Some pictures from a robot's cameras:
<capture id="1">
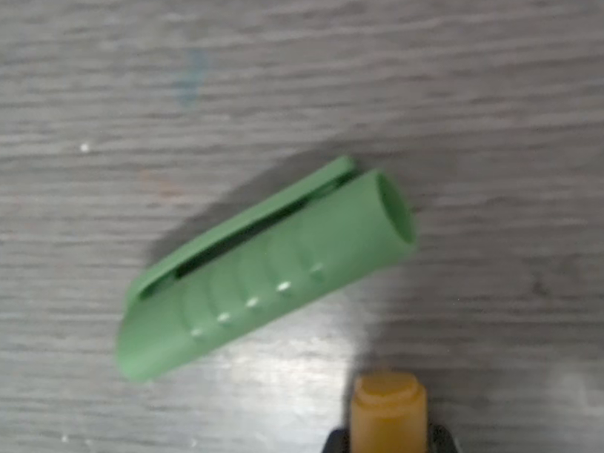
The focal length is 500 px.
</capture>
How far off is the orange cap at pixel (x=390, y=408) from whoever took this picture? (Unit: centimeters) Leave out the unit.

8.6

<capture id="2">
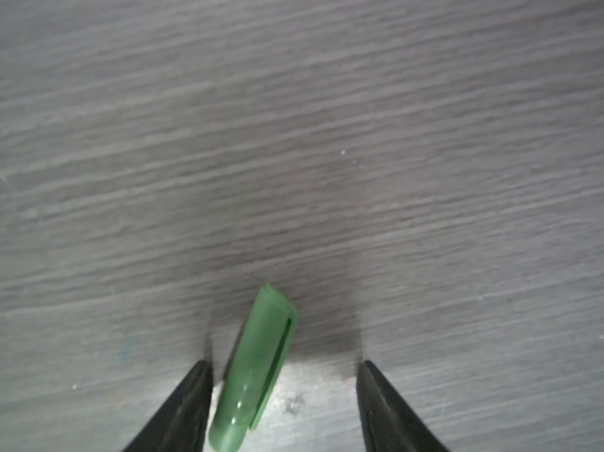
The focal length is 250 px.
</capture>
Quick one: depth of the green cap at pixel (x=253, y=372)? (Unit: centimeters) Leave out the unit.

8.8

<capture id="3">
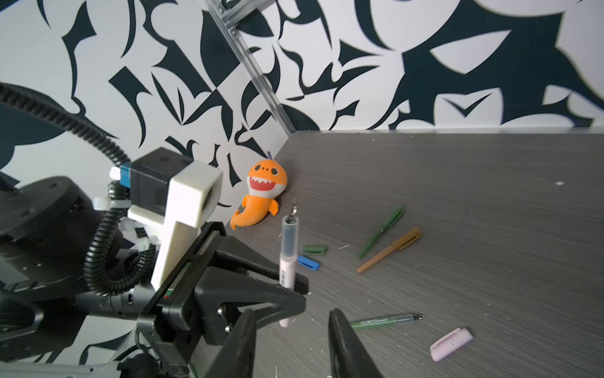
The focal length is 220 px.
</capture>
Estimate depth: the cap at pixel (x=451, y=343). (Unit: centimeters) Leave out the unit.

30.4

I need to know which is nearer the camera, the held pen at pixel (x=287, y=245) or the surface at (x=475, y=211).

held pen at pixel (x=287, y=245)

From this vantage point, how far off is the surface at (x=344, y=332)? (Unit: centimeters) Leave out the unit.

7.6

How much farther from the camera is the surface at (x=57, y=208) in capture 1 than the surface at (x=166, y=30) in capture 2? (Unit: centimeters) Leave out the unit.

2.6

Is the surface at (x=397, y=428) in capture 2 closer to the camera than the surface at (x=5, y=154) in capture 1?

yep

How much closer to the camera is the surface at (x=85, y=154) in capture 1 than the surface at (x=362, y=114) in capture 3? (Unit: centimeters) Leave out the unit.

58.4

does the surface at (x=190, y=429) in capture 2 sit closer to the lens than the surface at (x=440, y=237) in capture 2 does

yep

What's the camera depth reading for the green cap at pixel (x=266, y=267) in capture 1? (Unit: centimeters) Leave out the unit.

8.1

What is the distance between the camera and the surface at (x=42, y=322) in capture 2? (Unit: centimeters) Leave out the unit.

8.6

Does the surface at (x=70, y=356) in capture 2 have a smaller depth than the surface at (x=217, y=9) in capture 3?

yep

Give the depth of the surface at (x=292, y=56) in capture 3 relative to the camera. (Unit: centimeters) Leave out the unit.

66.7

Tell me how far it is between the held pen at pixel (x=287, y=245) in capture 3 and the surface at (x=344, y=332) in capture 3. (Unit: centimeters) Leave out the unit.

7.4

